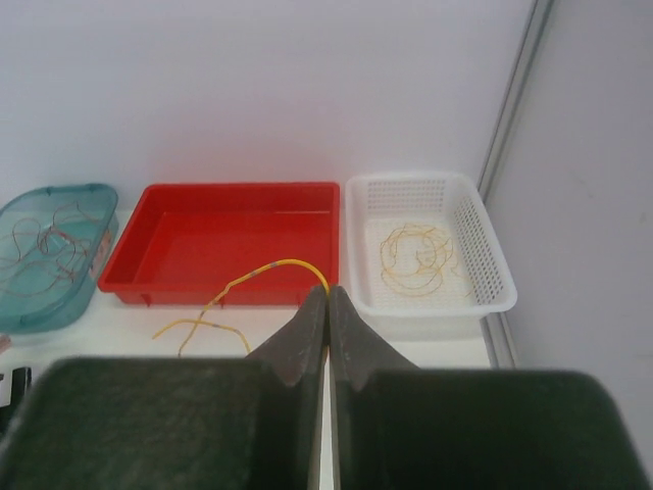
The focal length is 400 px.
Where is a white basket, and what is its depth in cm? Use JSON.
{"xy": [443, 201], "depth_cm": 88.2}
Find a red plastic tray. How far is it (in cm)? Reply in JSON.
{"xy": [194, 237], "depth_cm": 88.3}
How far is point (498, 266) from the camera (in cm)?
67.9
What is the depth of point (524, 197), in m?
0.692
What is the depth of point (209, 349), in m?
0.704
